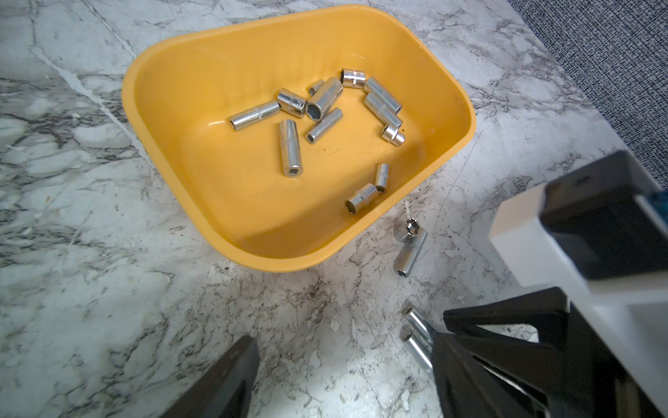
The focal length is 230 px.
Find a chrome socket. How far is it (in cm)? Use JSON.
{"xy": [261, 112], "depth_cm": 20.3}
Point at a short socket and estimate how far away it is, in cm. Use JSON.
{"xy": [291, 102], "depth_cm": 21.1}
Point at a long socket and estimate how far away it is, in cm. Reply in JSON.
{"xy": [291, 153], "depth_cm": 19.3}
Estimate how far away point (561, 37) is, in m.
0.469
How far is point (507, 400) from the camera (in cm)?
6.2
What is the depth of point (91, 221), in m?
0.150
